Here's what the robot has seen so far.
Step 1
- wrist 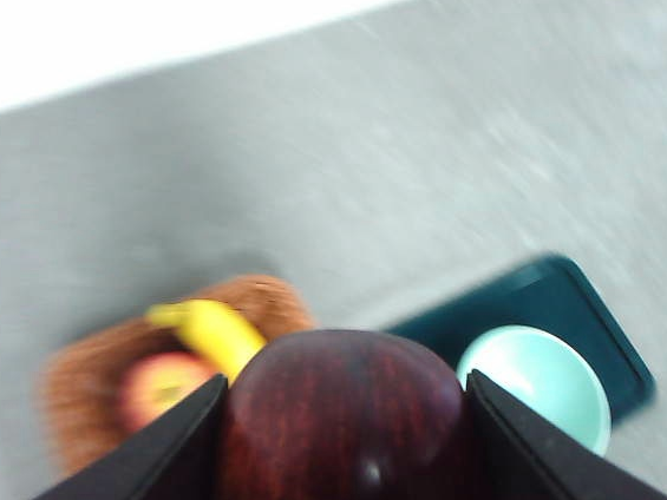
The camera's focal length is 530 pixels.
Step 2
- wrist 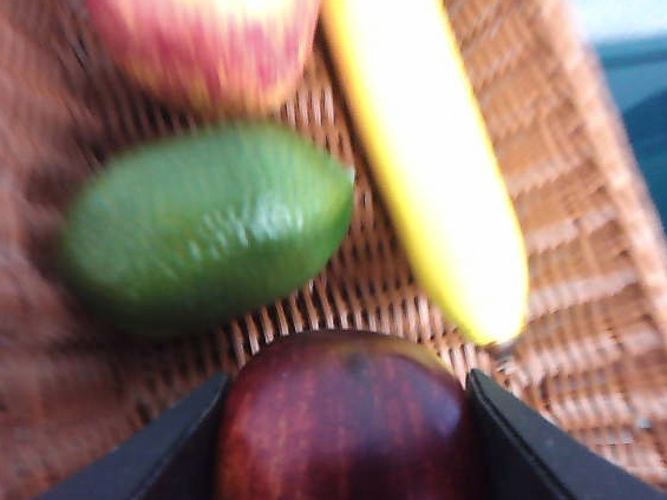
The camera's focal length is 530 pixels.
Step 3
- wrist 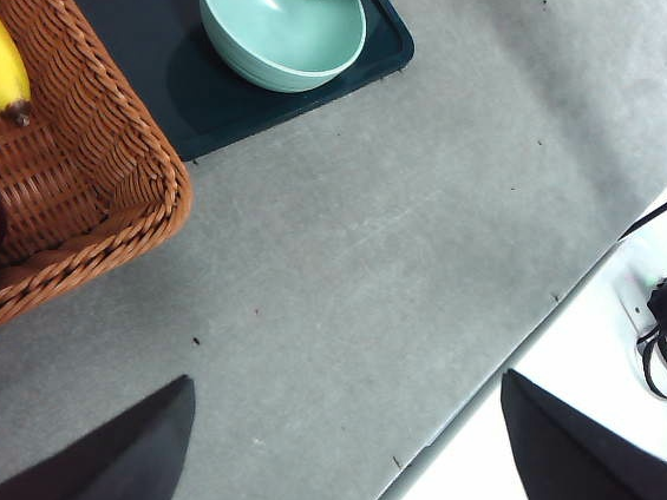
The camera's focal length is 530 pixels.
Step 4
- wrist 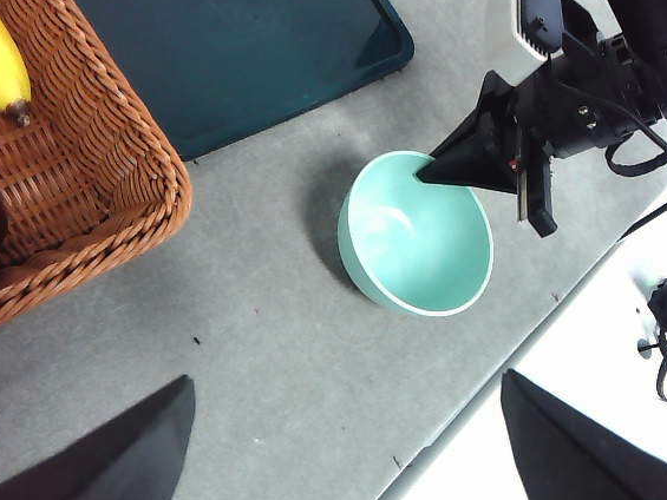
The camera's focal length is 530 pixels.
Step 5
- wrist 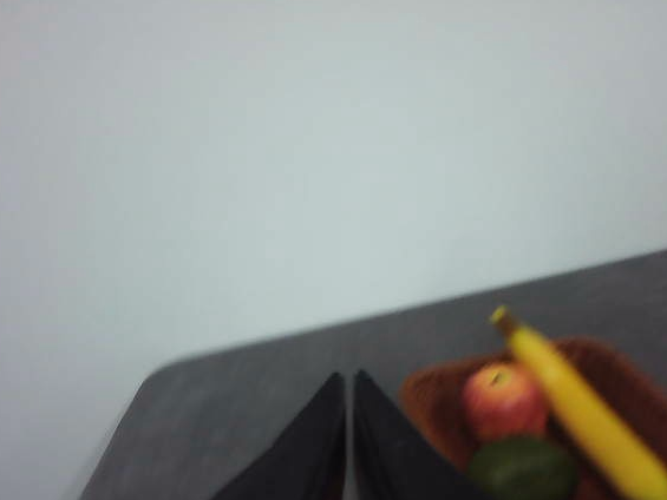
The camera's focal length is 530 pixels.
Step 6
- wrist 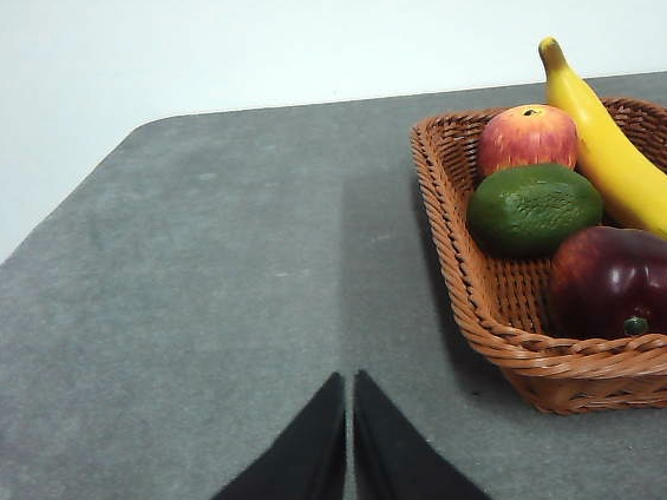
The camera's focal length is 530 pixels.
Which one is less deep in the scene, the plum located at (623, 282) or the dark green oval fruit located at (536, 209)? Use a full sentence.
From the camera's viewpoint, the closer of the plum located at (623, 282) and the dark green oval fruit located at (536, 209) is the plum.
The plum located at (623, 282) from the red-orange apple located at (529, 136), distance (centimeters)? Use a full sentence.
The straight-line distance between the plum located at (623, 282) and the red-orange apple located at (529, 136) is 14.8 cm.
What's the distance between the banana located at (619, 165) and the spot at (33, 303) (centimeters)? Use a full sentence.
As the crow flies, the banana located at (619, 165) to the spot at (33, 303) is 40.5 cm.
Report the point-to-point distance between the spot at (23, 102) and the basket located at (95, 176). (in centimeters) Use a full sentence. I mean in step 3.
The basket located at (95, 176) lies at a distance from the spot at (23, 102) of about 5.3 cm.
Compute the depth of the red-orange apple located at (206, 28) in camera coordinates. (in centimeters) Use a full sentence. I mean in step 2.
The range from the camera to the red-orange apple located at (206, 28) is 14.5 cm.
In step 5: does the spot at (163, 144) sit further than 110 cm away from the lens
no
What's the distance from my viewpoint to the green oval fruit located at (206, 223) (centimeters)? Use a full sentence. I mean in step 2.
The camera is separated from the green oval fruit located at (206, 223) by 13.8 cm.
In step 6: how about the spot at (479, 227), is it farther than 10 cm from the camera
yes
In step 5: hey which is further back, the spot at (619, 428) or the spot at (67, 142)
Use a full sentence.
Between the spot at (67, 142) and the spot at (619, 428), the one that lies farther from the camera is the spot at (67, 142).
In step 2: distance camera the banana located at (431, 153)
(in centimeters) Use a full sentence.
The depth of the banana located at (431, 153) is 17.1 cm.
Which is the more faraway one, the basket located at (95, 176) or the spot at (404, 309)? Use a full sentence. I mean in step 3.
As for the basket located at (95, 176) and the spot at (404, 309), the farther away is the spot at (404, 309).
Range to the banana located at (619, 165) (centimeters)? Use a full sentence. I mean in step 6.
The camera is separated from the banana located at (619, 165) by 35.2 cm.
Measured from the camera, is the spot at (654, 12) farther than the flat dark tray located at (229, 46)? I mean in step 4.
no
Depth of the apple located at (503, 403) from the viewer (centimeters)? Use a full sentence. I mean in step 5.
From the lens, the apple located at (503, 403) is about 41.6 cm away.
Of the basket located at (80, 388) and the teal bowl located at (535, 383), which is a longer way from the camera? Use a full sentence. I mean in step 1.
Comparing the basket located at (80, 388) with the teal bowl located at (535, 383), the object at greater depth is the teal bowl.
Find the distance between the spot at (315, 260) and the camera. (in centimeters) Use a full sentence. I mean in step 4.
The spot at (315, 260) lies at roughly 38.8 cm from the camera.
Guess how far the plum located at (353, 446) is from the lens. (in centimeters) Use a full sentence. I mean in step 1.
The plum located at (353, 446) sits 8.6 cm from the camera.
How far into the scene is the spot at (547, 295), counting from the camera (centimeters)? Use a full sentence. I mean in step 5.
The picture puts the spot at (547, 295) at a depth of 73.9 cm.
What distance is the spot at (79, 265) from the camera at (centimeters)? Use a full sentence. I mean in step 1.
Measured from the camera, the spot at (79, 265) is 49.8 cm away.
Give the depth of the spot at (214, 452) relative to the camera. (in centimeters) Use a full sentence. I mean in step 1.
Looking through the camera, the spot at (214, 452) is about 10.6 cm away.
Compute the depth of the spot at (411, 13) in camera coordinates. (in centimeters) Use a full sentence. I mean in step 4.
The spot at (411, 13) sits 51.4 cm from the camera.
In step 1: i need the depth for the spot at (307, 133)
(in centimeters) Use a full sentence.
The spot at (307, 133) sits 58.7 cm from the camera.
